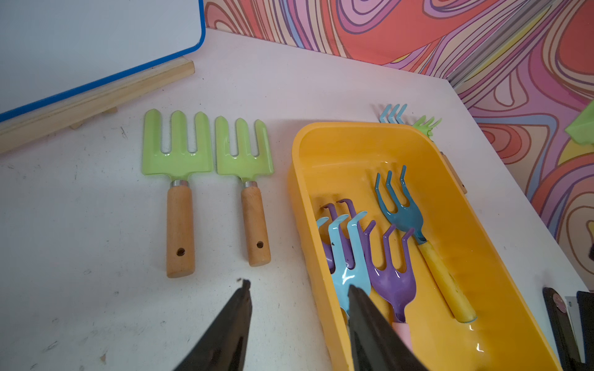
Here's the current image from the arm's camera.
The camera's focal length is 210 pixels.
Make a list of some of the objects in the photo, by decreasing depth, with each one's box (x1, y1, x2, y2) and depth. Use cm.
- teal hand fork: [375, 165, 477, 323], 31.5 cm
- yellow plastic bin: [288, 122, 561, 371], 31.3 cm
- purple hand fork: [363, 224, 416, 323], 26.1 cm
- green hand fork: [215, 117, 273, 267], 26.0 cm
- purple hand fork: [323, 198, 376, 269], 23.7 cm
- green hand fork: [142, 109, 213, 278], 23.2 cm
- teal hand fork: [329, 211, 371, 316], 22.4 cm

